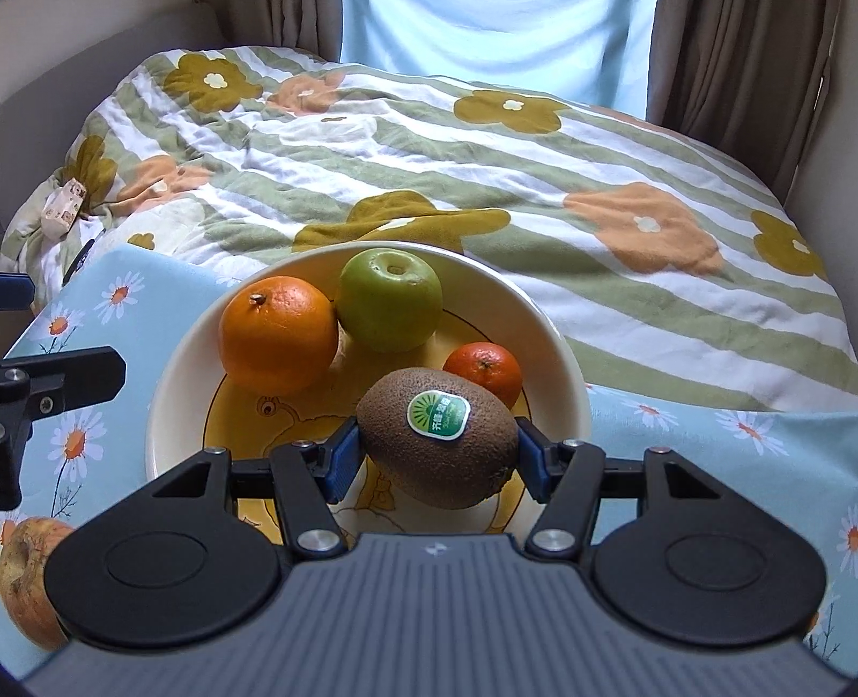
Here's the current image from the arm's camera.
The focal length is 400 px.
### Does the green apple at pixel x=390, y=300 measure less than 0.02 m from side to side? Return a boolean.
False

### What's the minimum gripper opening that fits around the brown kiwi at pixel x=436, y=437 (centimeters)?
Approximately 5.4 cm.

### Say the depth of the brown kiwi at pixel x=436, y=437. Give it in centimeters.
Approximately 11.4 cm.

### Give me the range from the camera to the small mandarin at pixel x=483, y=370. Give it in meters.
Approximately 0.170 m.

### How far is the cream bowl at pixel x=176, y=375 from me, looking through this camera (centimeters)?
Approximately 17.0 cm.

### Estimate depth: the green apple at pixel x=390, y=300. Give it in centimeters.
Approximately 17.8 cm.

